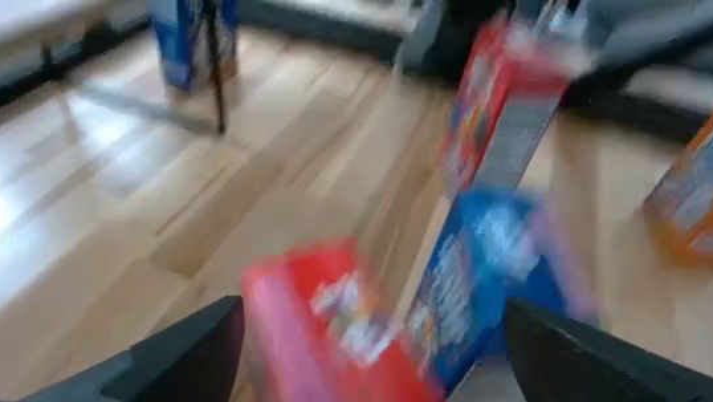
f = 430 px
> To get the orange box at (703, 201) over to the blue cereal box at (182, 24), would it have to go right or left in the image?
left
> In which vertical direction, as seen in the image, should the gripper move to get farther from the blue cereal box at (182, 24)?
down
> Compared to the blue cereal box at (182, 24), which way vertically is the orange box at (703, 201) in the image, down or up?
down
> Does the gripper undershoot the blue cereal box at (182, 24) with its fingertips when it advances 75 centimeters in its pointing direction?
no
> Determine whether a 40 centimeters forward translation of the gripper leaves the fingertips short of the point level with the orange box at (703, 201).
no
